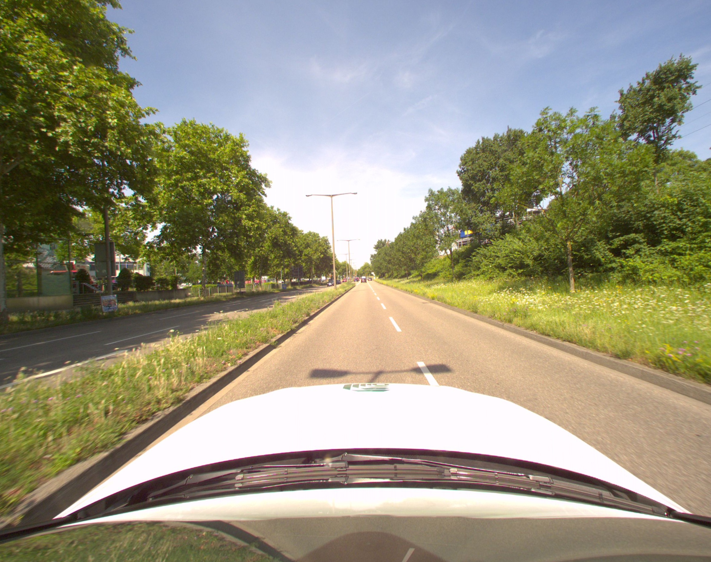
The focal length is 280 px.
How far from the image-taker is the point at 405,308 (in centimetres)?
1358

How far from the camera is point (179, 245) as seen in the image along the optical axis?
25909mm

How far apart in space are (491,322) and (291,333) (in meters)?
6.15

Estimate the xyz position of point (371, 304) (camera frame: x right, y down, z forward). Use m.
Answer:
(0.92, 1.33, 16.01)

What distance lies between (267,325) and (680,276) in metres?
13.1

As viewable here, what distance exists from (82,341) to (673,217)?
2134 cm

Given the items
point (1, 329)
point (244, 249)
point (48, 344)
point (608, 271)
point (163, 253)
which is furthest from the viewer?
point (244, 249)

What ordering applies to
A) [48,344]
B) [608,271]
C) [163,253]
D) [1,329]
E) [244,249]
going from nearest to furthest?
[48,344] → [1,329] → [608,271] → [163,253] → [244,249]

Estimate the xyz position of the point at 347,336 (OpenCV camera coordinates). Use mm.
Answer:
(-214, 1413, 7394)

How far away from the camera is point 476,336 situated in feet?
23.0

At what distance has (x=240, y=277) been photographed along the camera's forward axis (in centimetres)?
3346

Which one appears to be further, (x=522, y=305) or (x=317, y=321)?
(x=317, y=321)

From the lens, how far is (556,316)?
22.6 ft

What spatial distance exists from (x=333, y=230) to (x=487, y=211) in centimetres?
1571

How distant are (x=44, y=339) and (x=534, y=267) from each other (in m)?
22.1

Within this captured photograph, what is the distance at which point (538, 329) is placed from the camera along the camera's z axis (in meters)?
6.62

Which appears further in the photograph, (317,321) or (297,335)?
(317,321)

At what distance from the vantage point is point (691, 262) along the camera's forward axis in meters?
9.03

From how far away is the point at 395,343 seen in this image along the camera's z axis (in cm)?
645

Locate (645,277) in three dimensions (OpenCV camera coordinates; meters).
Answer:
(10.04, -0.11, 9.50)

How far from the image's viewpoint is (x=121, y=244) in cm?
4022

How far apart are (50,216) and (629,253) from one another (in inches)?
1085

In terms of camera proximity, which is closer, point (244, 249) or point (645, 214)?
point (645, 214)
